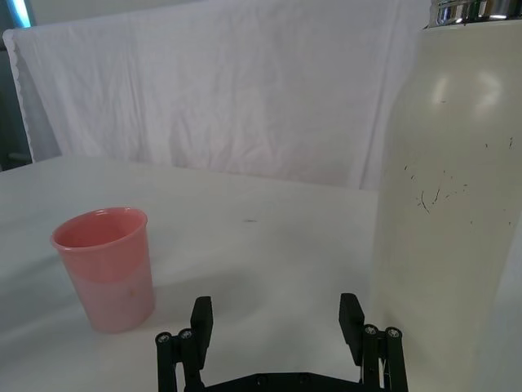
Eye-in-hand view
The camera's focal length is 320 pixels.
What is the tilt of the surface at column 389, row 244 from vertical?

Approx. 0 deg

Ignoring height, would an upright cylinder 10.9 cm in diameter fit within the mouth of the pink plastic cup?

No

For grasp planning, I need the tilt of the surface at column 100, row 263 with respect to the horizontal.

Approx. 84 deg

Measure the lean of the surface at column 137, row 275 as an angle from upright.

Approx. 6 deg

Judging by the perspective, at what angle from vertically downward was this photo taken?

Approx. 68 deg

